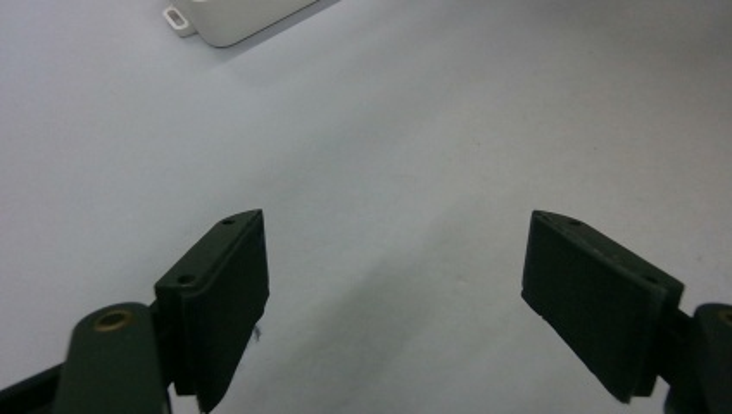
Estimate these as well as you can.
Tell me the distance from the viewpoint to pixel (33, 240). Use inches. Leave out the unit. 6.1
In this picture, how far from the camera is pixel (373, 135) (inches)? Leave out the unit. 6.8
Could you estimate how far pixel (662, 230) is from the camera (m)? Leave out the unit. 0.148
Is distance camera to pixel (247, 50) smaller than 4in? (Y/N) N
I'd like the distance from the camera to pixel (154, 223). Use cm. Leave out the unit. 15.6
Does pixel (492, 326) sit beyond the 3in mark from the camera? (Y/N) Y
